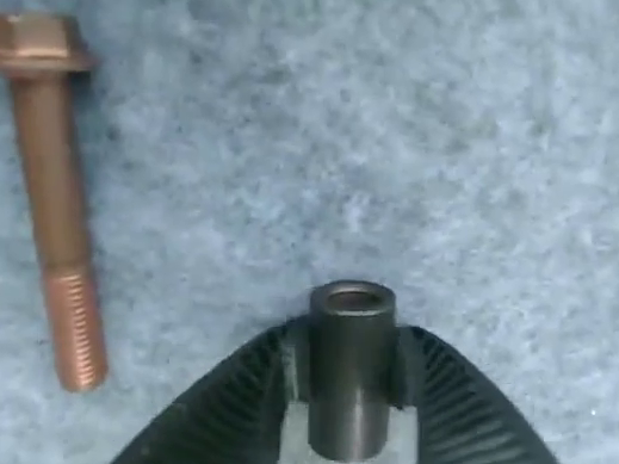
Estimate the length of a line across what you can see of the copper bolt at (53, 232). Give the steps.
True size ~ 7.3 cm
Opposite edges: (45, 14), (60, 381)
Size in pixels = sqrt((60 - 45)**2 + (381 - 14)**2) = 367 px
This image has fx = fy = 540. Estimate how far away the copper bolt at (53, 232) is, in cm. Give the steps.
Depth = focal length * true size / size in pixels = 540 * 7.3 / 367 = 10.7 cm
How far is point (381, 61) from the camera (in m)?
0.10
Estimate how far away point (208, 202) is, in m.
0.11
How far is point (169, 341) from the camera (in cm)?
12.0
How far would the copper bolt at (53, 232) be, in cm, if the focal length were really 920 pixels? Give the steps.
Depth = focal length * true size / size in pixels = 920 * 7.3 / 367 = 18.3 cm
